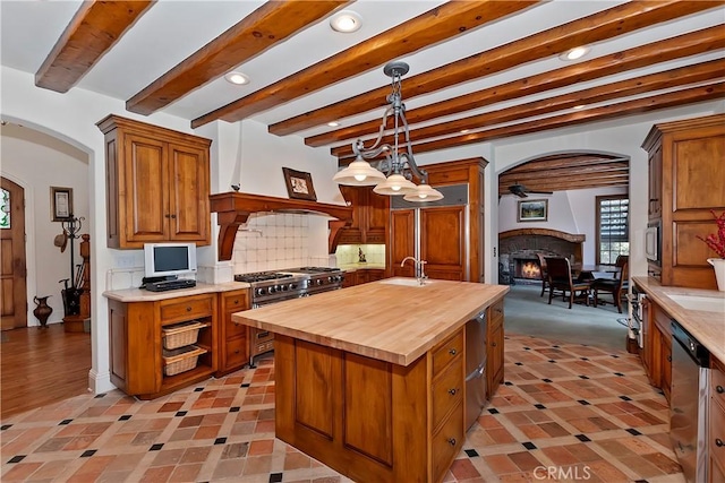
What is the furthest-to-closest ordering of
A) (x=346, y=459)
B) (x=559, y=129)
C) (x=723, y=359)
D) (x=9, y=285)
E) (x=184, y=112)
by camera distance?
(x=9, y=285), (x=559, y=129), (x=184, y=112), (x=346, y=459), (x=723, y=359)

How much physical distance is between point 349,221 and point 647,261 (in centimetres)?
357

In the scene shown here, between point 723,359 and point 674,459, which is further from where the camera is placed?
point 674,459

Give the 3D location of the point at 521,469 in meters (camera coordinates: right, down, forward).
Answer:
(0.91, 1.31, 1.91)

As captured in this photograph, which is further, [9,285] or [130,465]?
[9,285]

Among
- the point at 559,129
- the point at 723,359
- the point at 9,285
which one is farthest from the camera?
the point at 9,285

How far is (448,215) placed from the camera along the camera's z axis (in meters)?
4.49

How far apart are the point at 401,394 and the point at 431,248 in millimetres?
3187

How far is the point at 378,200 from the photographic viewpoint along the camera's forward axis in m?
5.38

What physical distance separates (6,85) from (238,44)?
1956mm

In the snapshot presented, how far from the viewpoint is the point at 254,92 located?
9.48 ft

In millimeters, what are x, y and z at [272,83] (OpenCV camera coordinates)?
(-736, -1296, 2738)

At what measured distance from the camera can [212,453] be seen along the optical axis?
82.4 inches

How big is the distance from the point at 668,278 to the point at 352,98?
10.3 ft

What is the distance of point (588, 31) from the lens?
6.24 feet

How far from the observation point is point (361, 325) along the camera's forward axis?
1.73 meters

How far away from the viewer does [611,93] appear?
279cm

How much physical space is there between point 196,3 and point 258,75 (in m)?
0.81

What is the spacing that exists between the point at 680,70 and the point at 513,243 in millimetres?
7352

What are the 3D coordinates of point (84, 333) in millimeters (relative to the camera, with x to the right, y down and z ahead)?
(-3849, 1270, 4637)

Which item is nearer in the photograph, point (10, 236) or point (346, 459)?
point (346, 459)

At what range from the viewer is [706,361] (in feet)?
4.98

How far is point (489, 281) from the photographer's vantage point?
4.61 m
